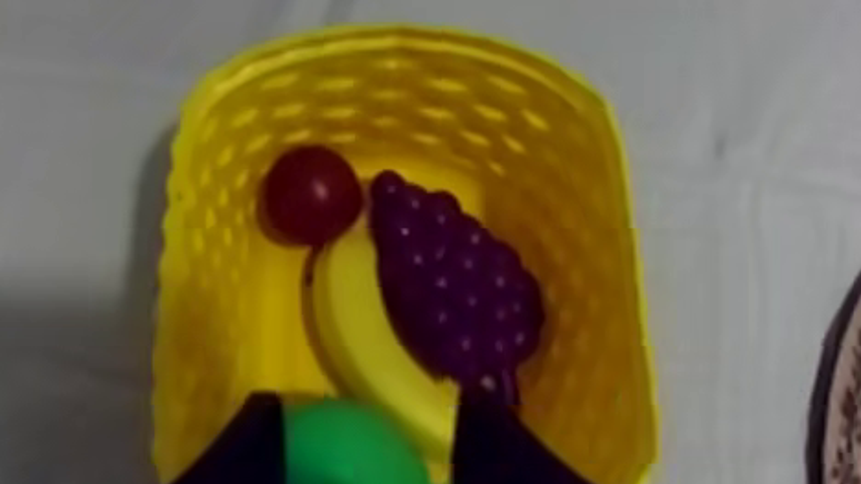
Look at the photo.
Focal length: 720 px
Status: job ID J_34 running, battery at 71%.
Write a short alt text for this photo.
A robot gripper with a green object above a yellow basket of toy fruit on a pale surface.
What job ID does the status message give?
The job ID is J_34.
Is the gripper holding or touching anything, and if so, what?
It appears to be holding a smooth, rounded green object between its dark fingers.
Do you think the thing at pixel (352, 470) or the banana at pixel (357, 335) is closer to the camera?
the thing at pixel (352, 470)
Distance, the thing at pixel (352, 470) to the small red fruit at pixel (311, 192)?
5.5 inches
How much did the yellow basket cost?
I can't tell what the basket cost from a photo.
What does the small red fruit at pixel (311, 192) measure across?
2.0 inches
